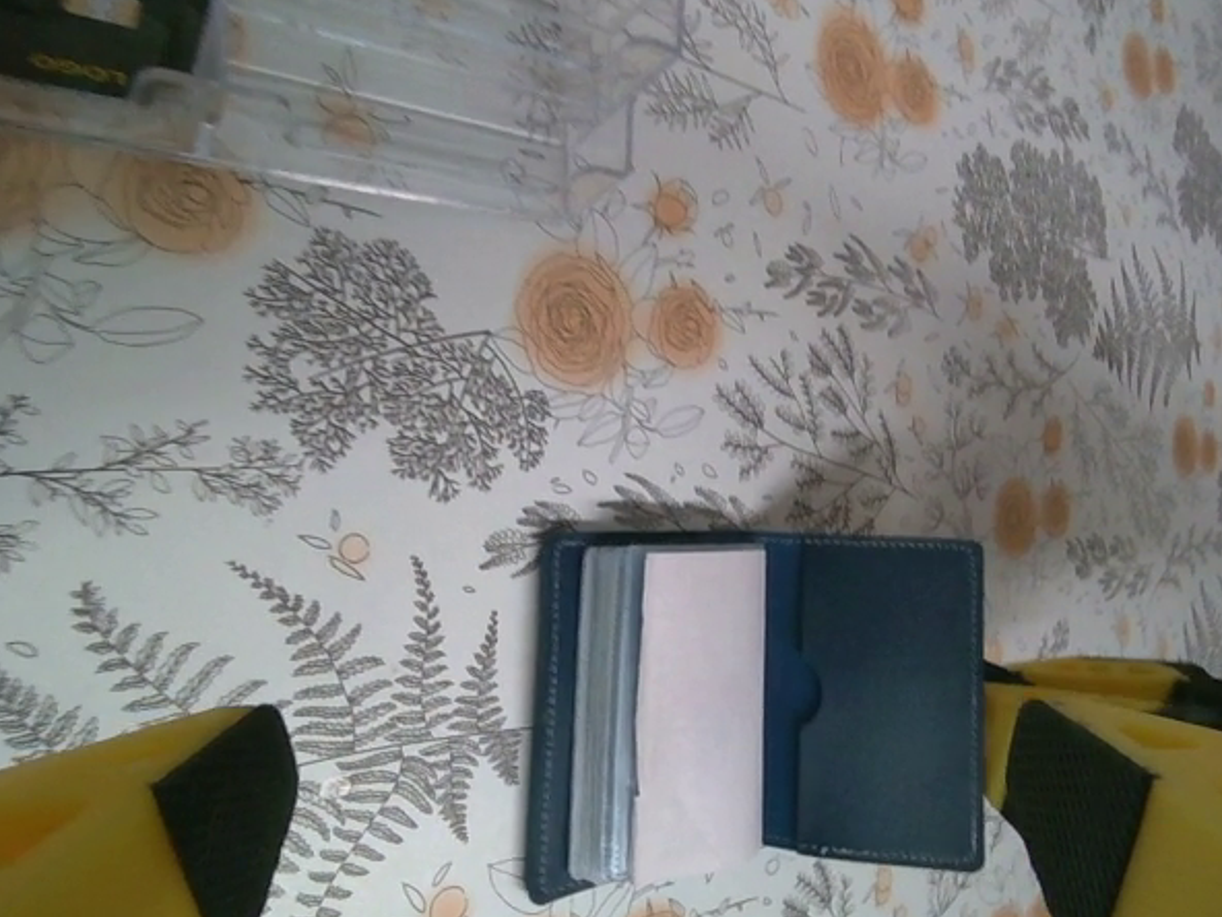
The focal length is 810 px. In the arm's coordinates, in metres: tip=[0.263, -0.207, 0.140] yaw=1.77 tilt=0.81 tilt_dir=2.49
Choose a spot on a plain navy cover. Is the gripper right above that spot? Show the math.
Plain navy cover: pixel (892, 697)
Going straight down, the gripper lands at: (321, 610)
Offset right in the image ≈ 0.162 m
Offset up in the image ≈ -0.040 m
Image right, in the arm's axes = (cos(yaw), sin(yaw)) = (cos(1.77), sin(1.77)) = (-0.198, 0.980)
Image up, in the arm's axes = (-sin(yaw), cos(yaw)) = (-0.980, -0.198)
Move = offset right × image right + offset up × image up = 0.162 × (-0.198, 0.980) + (-0.040) × (-0.980, -0.198) = (0.007, 0.167) m
New position = tip + move = (0.263, -0.207) + (0.007, 0.167) = (0.270, -0.040) m
Distance to move = √(0.007² + 0.167²) = 0.167 m
Lined up (within 0.02 m)? 0.167 ≥ 0.02, so no
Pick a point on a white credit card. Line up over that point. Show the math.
White credit card: pixel (702, 711)
Going straight down, the gripper lands at: (321, 610)
Offset right in the image ≈ 0.103 m
Offset up in the image ≈ -0.038 m
Image right, in the arm's axes = (cos(yaw), sin(yaw)) = (cos(1.77), sin(1.77)) = (-0.198, 0.980)
Image up, in the arm's axes = (-sin(yaw), cos(yaw)) = (-0.980, -0.198)
Move = offset right × image right + offset up × image up = 0.103 × (-0.198, 0.980) + (-0.038) × (-0.980, -0.198) = (0.017, 0.108) m
New position = tip + move = (0.263, -0.207) + (0.017, 0.108) = (0.280, -0.099) m
Distance to move = √(0.017² + 0.108²) = 0.109 m
Lined up already (within 0.02 m)? 0.109 ≥ 0.02, so no
